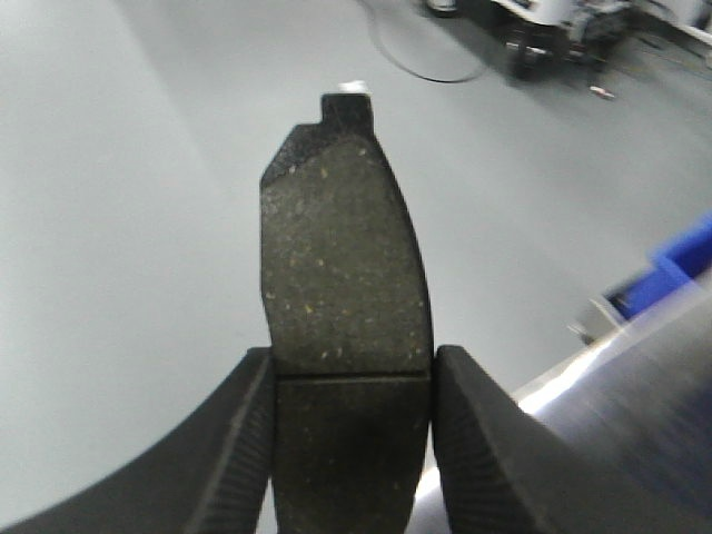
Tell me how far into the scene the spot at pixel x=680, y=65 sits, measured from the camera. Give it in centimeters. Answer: 207.9 centimeters
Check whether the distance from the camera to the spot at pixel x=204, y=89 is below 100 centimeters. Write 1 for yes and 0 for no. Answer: 0
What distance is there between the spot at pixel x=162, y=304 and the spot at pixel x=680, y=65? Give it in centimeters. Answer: 202.3 centimeters
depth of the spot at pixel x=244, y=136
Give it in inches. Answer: 68.6 inches
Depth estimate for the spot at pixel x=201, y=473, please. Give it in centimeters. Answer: 7.5 centimeters
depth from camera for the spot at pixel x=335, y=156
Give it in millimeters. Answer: 105 millimeters
